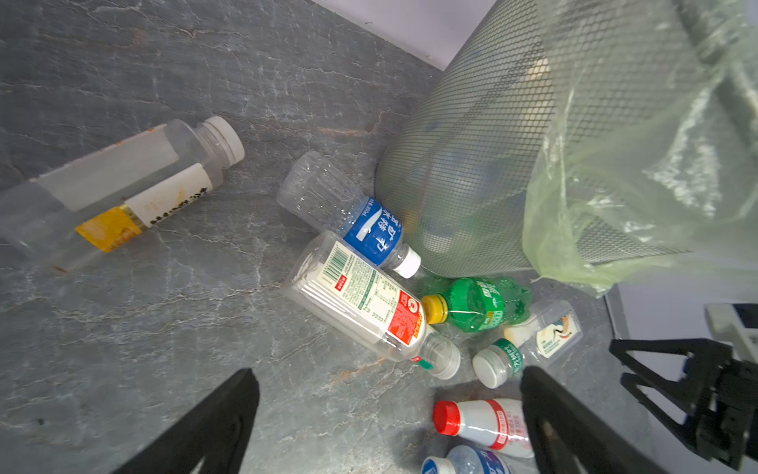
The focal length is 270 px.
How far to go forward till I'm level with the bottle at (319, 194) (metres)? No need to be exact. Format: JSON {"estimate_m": 0.18}
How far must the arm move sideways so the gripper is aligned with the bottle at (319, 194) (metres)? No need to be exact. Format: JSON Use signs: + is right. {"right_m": -0.06}
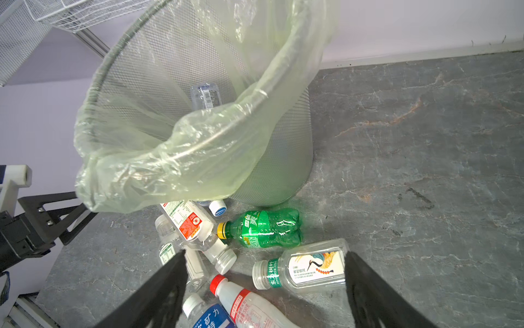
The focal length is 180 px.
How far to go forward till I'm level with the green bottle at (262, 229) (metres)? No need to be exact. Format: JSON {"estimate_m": 0.17}
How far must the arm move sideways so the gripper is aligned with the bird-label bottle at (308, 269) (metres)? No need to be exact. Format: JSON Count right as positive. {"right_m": 0.06}
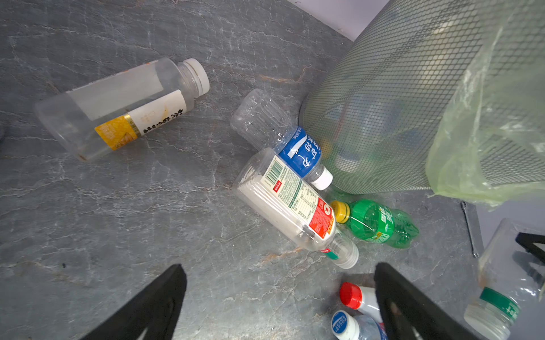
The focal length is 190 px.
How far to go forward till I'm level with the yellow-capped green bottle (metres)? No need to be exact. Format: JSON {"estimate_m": 0.16}
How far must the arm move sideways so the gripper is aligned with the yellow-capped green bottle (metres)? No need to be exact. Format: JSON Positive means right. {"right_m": 0.16}
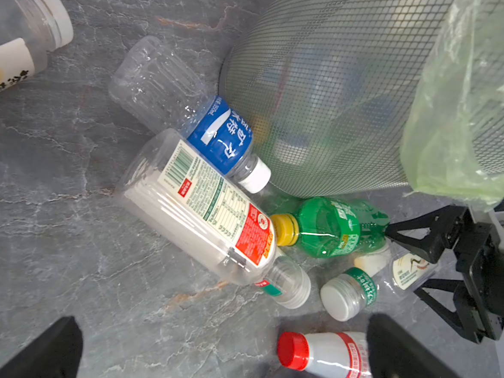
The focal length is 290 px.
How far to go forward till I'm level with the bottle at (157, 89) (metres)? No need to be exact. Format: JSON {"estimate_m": 0.17}
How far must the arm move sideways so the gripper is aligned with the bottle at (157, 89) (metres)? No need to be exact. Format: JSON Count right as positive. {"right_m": -0.05}
